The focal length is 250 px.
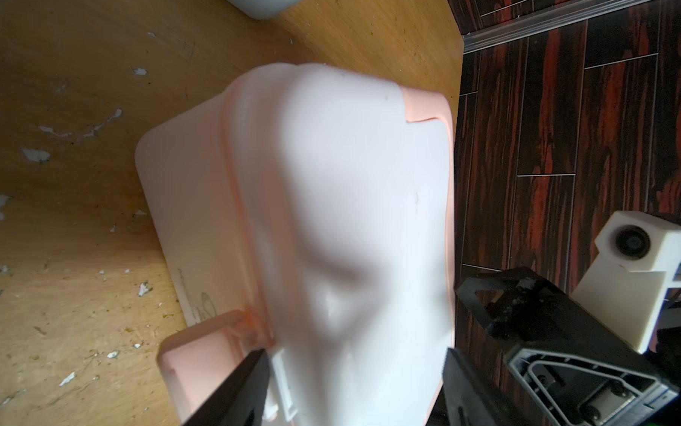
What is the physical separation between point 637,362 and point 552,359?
4.4 cm

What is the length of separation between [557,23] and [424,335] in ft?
2.632

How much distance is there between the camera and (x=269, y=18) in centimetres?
23.4

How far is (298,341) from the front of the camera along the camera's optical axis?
9.4 centimetres

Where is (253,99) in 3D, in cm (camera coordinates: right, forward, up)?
(-2.7, 8.0, 3.3)

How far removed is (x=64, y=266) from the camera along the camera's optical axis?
14.7 centimetres

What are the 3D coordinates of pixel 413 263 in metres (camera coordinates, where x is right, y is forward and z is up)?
(0.038, 0.130, -0.024)

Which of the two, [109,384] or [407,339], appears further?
[109,384]

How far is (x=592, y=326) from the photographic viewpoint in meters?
0.166

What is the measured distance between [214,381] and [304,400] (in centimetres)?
3.6

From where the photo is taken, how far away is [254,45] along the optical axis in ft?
0.737

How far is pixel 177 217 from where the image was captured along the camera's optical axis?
0.141 metres

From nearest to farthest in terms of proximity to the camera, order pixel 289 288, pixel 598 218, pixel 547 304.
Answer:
pixel 289 288
pixel 547 304
pixel 598 218

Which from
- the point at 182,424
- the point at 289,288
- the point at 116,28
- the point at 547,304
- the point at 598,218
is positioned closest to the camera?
the point at 182,424

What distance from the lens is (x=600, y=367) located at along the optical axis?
0.137m

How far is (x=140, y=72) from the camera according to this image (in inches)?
6.63

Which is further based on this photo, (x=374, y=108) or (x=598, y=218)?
(x=598, y=218)

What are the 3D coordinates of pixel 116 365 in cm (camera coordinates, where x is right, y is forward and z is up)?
(-14.2, 16.5, -9.0)

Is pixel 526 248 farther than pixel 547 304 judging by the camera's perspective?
Yes

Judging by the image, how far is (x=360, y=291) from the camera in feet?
0.333

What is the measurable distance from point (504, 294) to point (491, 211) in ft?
1.685

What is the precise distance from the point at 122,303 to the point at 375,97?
19.2 cm

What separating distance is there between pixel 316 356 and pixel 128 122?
0.175 metres
